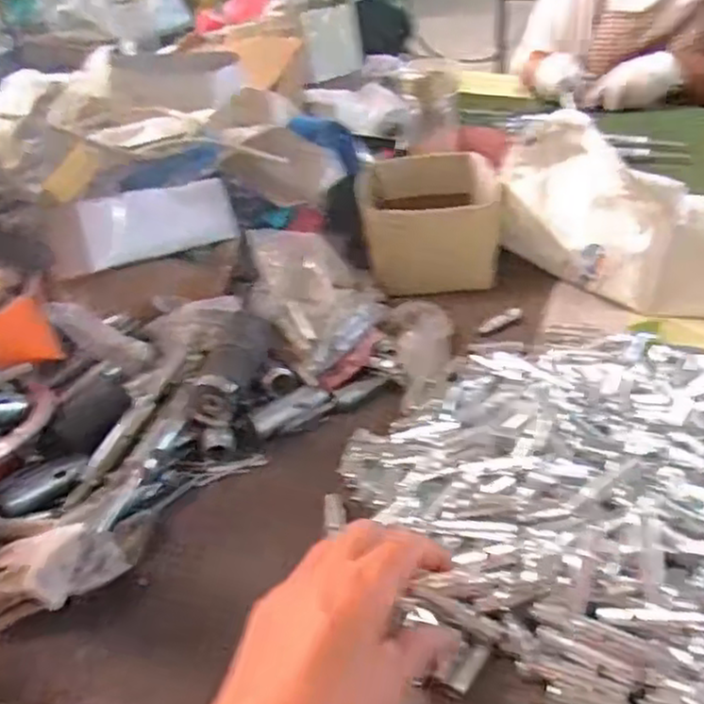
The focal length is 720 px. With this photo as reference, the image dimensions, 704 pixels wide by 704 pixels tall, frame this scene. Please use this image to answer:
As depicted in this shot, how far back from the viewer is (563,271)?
0.751m

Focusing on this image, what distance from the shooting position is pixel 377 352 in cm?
63.5

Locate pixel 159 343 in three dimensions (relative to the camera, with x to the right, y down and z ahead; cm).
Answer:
(-17.3, -0.8, 64.2)

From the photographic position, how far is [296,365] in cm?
62.3

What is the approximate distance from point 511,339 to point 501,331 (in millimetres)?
13

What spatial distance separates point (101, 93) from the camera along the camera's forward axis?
32.60 inches

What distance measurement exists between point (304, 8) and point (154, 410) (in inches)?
31.02

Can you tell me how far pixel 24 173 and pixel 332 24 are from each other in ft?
2.061

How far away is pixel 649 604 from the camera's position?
38.0cm

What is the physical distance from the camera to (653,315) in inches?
26.84

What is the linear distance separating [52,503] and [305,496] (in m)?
0.193

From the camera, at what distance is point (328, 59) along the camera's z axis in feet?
3.615

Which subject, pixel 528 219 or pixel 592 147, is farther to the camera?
pixel 528 219

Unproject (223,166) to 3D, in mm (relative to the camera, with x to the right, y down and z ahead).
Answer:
(-135, -194, 749)

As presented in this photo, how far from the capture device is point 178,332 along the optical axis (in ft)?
2.113

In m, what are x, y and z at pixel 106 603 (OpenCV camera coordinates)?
(-0.159, 0.163, 0.463)

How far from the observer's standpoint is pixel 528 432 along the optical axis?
488mm

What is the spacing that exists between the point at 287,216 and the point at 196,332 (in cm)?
19.5

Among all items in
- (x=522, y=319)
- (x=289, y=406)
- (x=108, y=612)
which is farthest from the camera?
(x=522, y=319)

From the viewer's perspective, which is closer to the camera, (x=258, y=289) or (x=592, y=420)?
(x=592, y=420)

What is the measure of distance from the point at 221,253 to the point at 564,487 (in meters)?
0.423

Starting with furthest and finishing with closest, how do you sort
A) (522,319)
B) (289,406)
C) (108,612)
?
(522,319) > (289,406) > (108,612)

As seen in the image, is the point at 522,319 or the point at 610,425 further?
the point at 522,319
